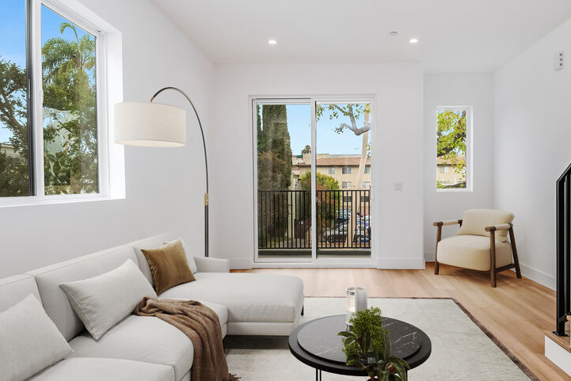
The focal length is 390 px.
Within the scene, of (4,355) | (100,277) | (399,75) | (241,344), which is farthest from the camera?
(399,75)

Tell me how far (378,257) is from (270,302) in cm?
296

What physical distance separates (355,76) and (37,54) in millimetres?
3774

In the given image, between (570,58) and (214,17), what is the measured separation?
11.7 feet

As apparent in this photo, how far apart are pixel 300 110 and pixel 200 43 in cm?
155

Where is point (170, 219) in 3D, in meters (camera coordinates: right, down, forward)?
(-1.13, 0.29, 4.10)

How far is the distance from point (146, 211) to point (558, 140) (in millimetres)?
4153

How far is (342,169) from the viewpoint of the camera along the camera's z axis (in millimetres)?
5521

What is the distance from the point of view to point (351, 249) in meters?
5.58

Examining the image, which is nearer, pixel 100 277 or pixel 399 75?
pixel 100 277

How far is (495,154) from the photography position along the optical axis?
217 inches

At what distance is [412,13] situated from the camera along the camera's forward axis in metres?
3.73

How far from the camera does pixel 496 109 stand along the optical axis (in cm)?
548

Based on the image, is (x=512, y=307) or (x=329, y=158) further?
(x=329, y=158)

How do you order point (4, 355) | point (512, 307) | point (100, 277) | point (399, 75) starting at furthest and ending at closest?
point (399, 75), point (512, 307), point (100, 277), point (4, 355)

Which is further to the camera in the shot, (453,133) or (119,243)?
(453,133)

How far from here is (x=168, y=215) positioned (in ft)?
13.3

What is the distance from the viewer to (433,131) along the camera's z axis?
579 cm

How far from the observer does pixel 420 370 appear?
2411 mm

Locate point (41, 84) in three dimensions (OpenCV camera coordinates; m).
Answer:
(-1.53, -0.67, 2.69)

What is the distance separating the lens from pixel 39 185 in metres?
2.62

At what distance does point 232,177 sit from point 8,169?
3281 mm

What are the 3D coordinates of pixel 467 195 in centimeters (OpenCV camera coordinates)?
(277, 7, 571)
